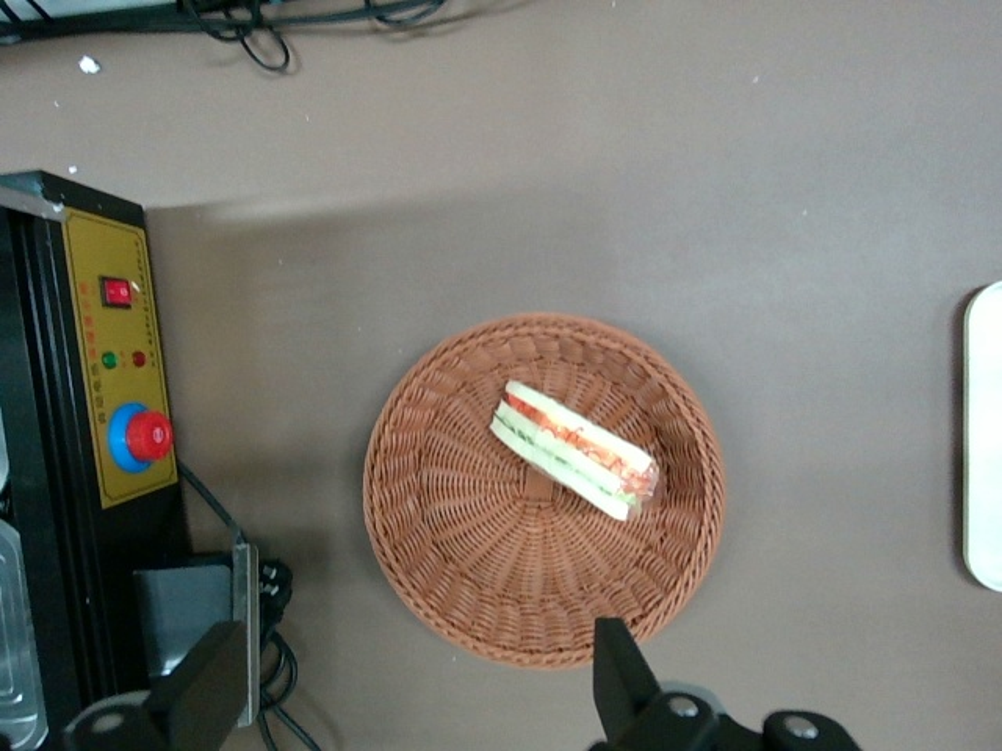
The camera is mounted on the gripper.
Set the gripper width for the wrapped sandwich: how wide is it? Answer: Approx. 0.050m.
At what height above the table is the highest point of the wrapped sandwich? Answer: Approx. 0.133m.
